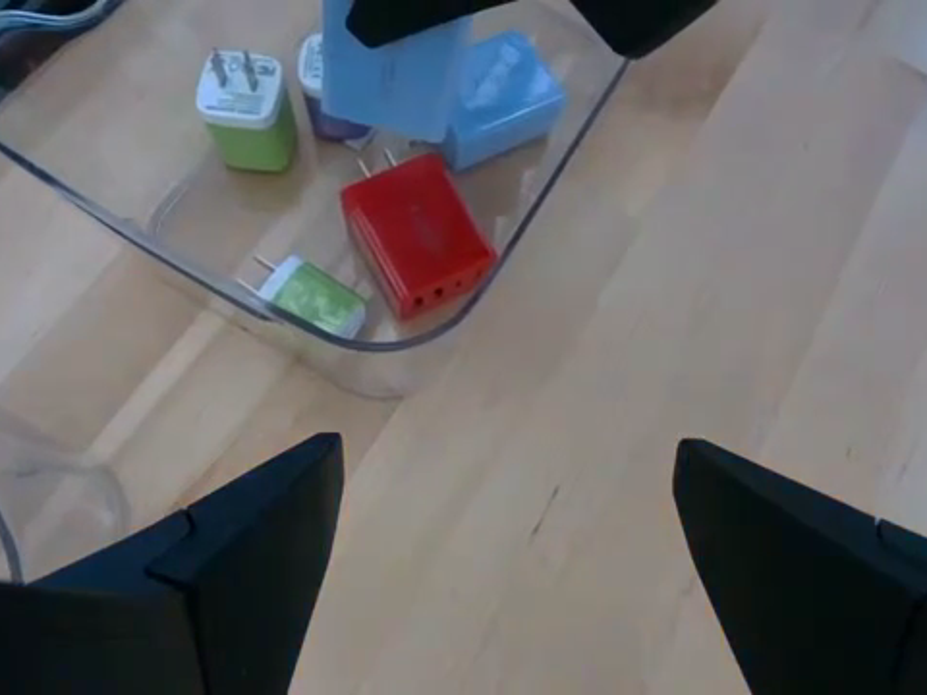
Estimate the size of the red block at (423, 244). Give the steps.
Real size ≈ 6.1 cm
Edges: (383, 173), (453, 297)
Size in the image = √((453 − 383)² + (297 − 173)²) = 142 px
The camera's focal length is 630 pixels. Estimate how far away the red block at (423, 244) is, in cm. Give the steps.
Depth = focal length × real size / size in the image = 630 × 6.1 / 142 = 27.1 cm
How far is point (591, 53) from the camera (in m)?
0.329
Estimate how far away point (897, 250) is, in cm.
30.5
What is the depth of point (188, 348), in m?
0.268
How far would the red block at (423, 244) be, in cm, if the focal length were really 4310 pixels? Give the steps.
Depth = focal length × real size / size in the image = 4310 × 6.1 / 142 = 185.1 cm
